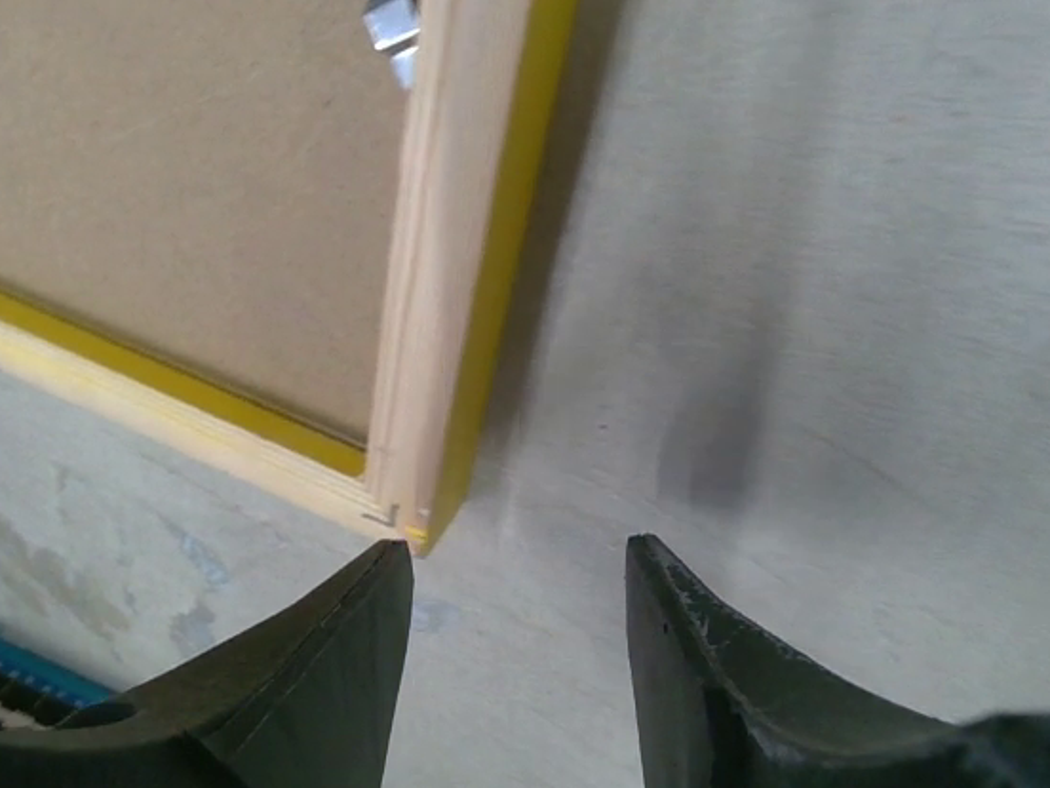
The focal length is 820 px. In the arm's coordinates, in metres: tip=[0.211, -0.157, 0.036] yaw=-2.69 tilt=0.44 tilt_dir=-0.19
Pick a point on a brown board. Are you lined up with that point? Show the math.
Brown board: pixel (97, 117)
Spot straight below the gripper: (563, 477)
Offset right in the image ≈ -0.093 m
Offset up in the image ≈ 0.064 m
Image right, in the arm's axes = (cos(yaw), sin(yaw)) = (cos(-2.69), sin(-2.69)) = (-0.900, -0.436)
Image up, in the arm's axes = (-sin(yaw), cos(yaw)) = (0.436, -0.900)
Move = offset right × image right + offset up × image up = -0.093 × (-0.900, -0.436) + 0.064 × (0.436, -0.900) = (0.112, -0.017) m
Goal = tip + move = (0.211, -0.157) + (0.112, -0.017) = (0.323, -0.174) m
Length of the move = √(0.112² + (-0.017)²) = 0.113 m
Lined up (within 0.02 m)? 0.113 ≥ 0.02, so no
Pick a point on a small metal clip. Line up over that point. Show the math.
Small metal clip: pixel (396, 33)
Spot straight below the gripper: (563, 477)
Offset right in the image ≈ -0.026 m
Offset up in the image ≈ 0.082 m
Image right, in the arm's axes = (cos(yaw), sin(yaw)) = (cos(-2.69), sin(-2.69)) = (-0.900, -0.436)
Image up, in the arm's axes = (-sin(yaw), cos(yaw)) = (0.436, -0.900)
Move = offset right × image right + offset up × image up = -0.026 × (-0.900, -0.436) + 0.082 × (0.436, -0.900) = (0.059, -0.062) m
Goal = tip + move = (0.211, -0.157) + (0.059, -0.062) = (0.270, -0.219) m
Length of the move = √(0.059² + (-0.062)²) = 0.086 m
Lined up before moving (within 0.02 m)? 0.086 ≥ 0.02, so no
